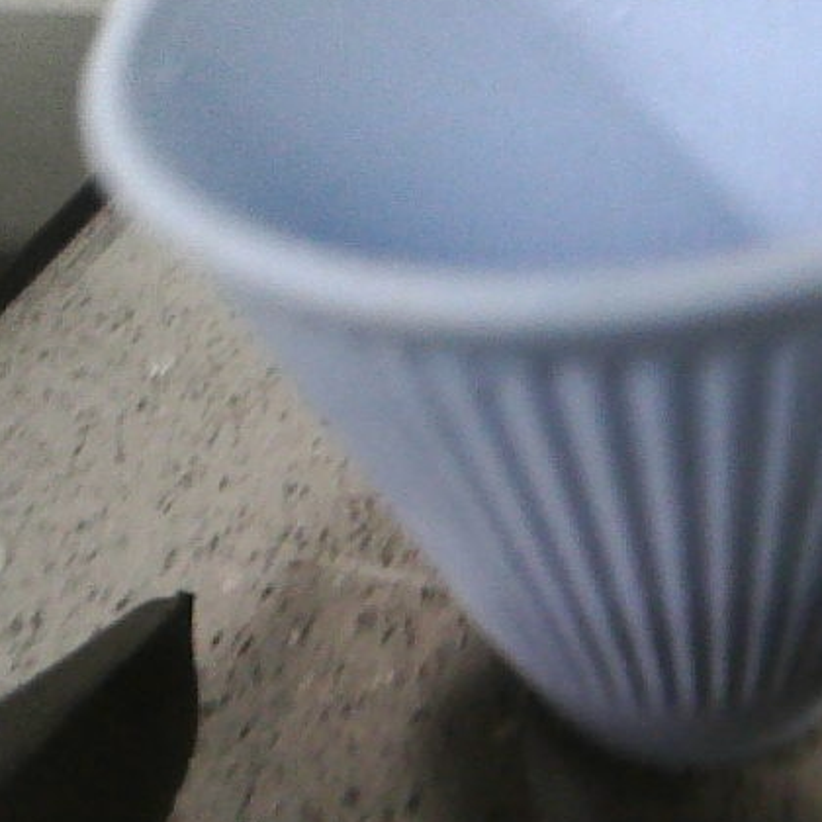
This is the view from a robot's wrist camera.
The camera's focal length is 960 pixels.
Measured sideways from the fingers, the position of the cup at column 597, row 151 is 0.5 cm to the right.
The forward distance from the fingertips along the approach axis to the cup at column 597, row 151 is 2.7 cm.
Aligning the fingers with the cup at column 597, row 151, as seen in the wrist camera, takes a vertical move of 5.8 cm up.
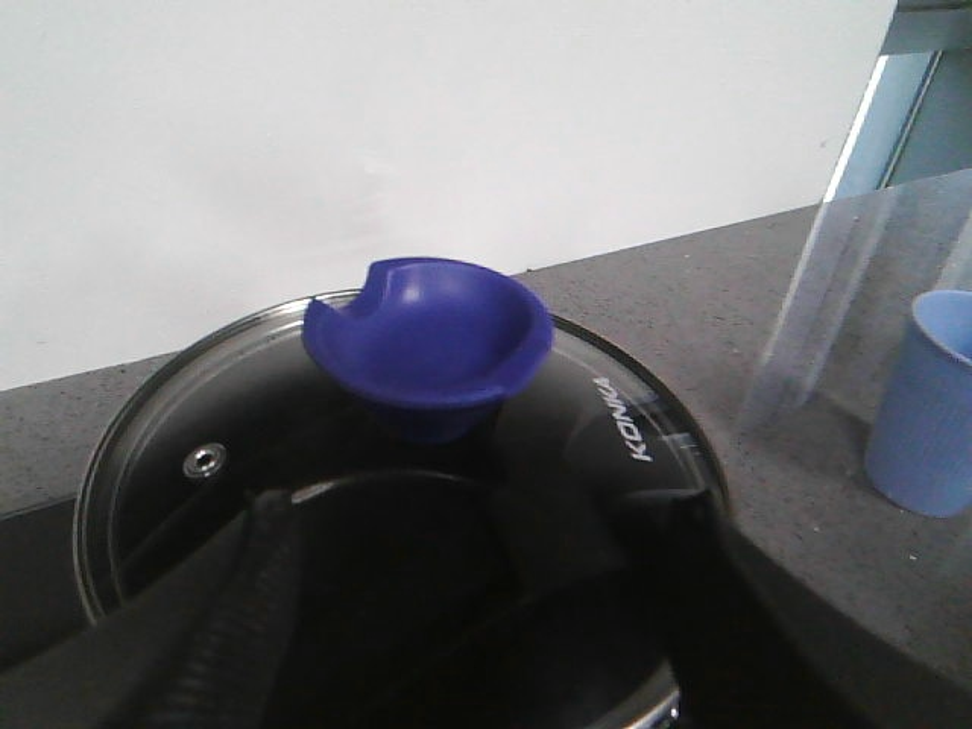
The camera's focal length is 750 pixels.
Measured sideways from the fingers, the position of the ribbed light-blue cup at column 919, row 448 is 22.6 cm to the right.
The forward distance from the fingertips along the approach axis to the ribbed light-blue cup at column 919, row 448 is 24.3 cm.
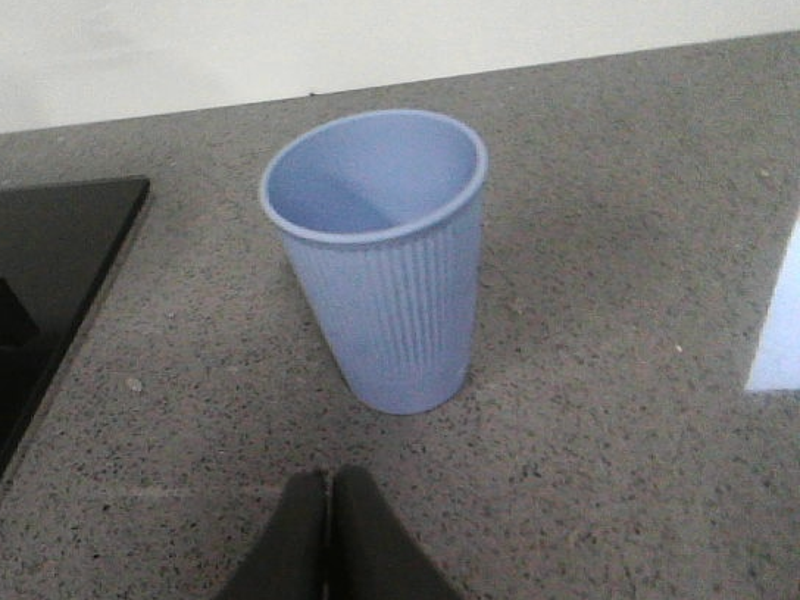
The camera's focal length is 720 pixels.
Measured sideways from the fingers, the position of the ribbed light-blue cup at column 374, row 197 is 1.9 cm to the right.
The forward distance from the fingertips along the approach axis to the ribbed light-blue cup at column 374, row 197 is 20.8 cm.
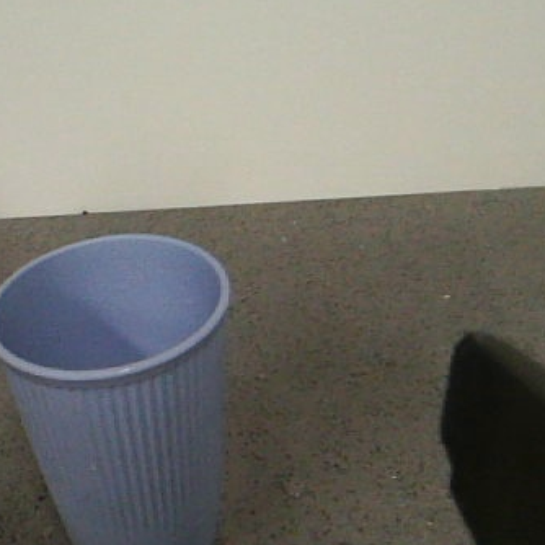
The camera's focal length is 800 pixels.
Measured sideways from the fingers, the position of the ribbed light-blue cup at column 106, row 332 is 2.2 cm to the left.
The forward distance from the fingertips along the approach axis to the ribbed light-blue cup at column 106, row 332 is 17.0 cm.
